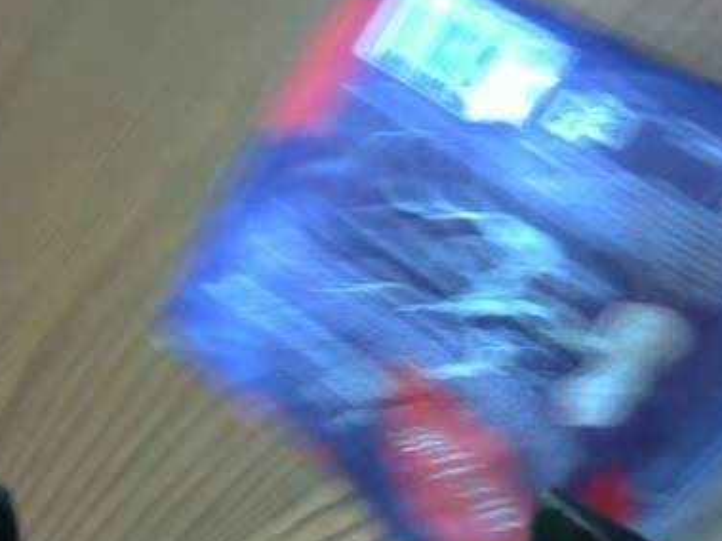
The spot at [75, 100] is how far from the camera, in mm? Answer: About 238 mm
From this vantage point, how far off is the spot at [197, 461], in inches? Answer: About 9.2 in
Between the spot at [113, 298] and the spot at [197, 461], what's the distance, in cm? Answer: About 7.4 cm
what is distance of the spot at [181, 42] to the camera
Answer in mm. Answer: About 222 mm
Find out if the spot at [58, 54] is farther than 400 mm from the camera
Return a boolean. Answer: False
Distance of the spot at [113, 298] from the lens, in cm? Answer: About 23.9 cm
